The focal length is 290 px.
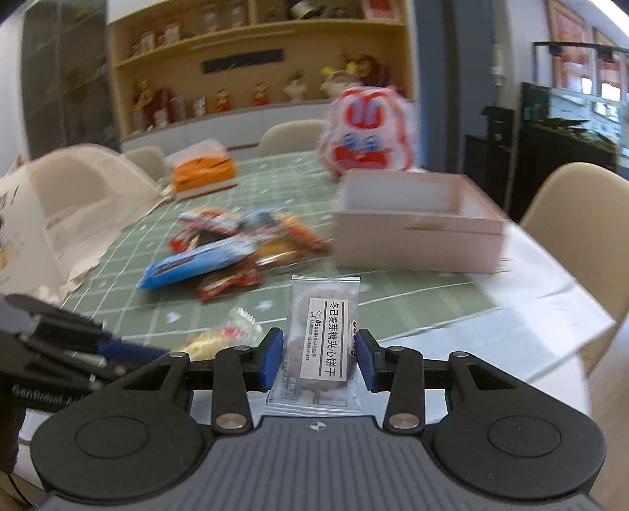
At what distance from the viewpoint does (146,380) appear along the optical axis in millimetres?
72

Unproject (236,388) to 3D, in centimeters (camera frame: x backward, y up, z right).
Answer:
(-7.0, -3.2, -2.1)

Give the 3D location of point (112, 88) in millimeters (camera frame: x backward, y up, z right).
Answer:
(-1114, 999, -1155)

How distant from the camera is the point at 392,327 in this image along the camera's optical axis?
25.1cm

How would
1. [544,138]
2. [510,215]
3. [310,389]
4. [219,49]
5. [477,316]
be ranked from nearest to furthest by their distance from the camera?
[310,389] → [477,316] → [219,49] → [544,138] → [510,215]

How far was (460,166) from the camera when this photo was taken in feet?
8.84

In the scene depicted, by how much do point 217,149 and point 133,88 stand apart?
1.38 metres

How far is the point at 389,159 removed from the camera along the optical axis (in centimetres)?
56.0

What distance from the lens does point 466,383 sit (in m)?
0.07

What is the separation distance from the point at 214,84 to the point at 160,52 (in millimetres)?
403

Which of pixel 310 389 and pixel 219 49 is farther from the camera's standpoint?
pixel 219 49

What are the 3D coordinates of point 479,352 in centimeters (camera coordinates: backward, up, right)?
(-21.4, -7.3, 13.6)

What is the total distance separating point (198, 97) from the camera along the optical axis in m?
1.44

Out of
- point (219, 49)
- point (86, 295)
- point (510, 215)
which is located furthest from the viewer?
point (510, 215)

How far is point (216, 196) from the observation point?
622 mm

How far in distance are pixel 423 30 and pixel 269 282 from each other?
331.6 centimetres

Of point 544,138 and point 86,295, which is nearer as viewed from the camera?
point 86,295

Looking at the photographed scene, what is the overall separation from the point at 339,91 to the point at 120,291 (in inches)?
59.48

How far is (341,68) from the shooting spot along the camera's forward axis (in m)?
1.45

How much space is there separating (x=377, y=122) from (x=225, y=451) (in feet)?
2.00

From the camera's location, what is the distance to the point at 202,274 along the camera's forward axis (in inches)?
13.28

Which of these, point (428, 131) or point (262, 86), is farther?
point (428, 131)

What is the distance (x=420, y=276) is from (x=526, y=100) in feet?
7.51
